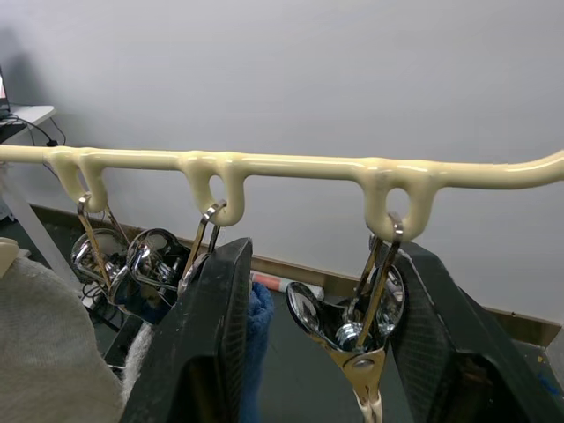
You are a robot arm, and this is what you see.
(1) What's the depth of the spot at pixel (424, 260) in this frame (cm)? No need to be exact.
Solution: 8
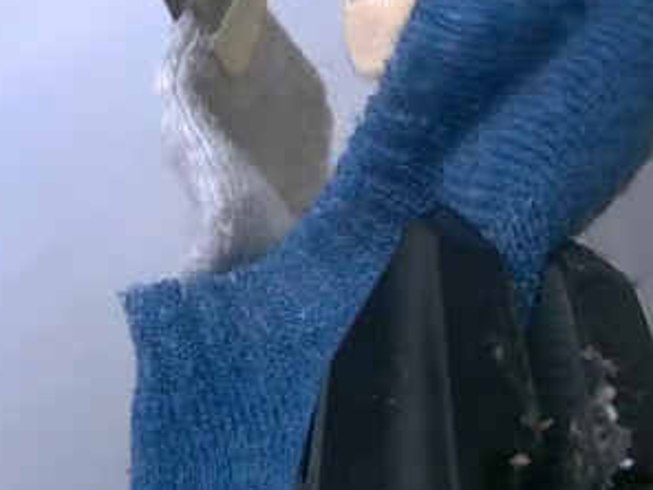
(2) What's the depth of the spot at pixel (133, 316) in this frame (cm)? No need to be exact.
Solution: 11
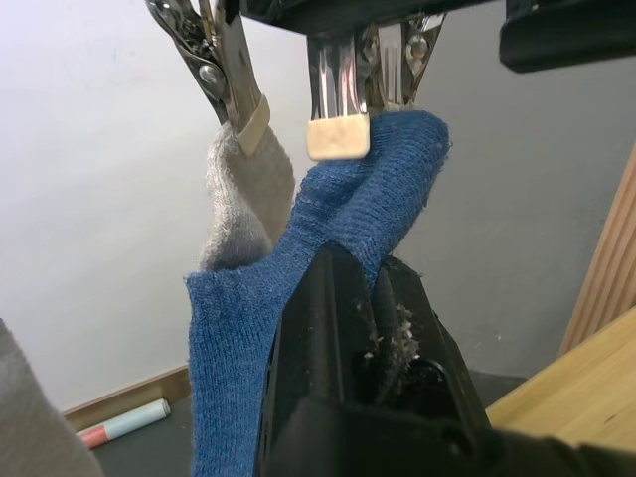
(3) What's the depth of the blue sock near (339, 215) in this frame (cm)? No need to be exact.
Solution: 10
